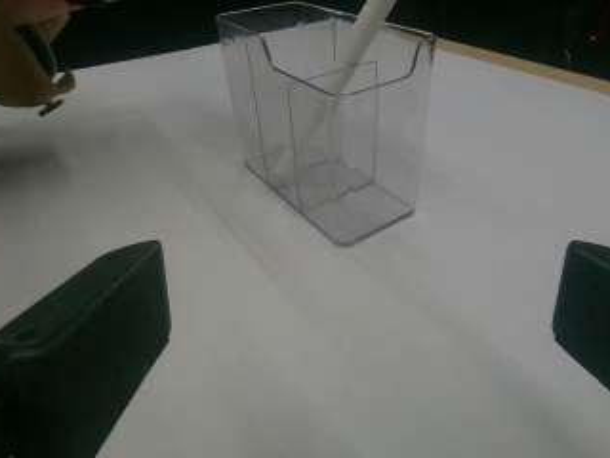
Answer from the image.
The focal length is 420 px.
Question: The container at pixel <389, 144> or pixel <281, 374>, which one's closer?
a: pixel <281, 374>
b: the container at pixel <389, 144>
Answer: a

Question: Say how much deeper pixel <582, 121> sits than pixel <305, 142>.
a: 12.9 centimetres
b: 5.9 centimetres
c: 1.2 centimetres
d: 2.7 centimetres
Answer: a

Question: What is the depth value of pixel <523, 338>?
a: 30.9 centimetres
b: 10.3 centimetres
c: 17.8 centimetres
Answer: c

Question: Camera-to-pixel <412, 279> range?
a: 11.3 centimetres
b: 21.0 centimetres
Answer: b

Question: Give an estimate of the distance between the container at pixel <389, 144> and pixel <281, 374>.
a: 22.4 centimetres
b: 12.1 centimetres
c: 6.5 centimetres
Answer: b

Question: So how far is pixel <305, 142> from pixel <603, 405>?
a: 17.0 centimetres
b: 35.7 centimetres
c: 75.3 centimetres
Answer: a

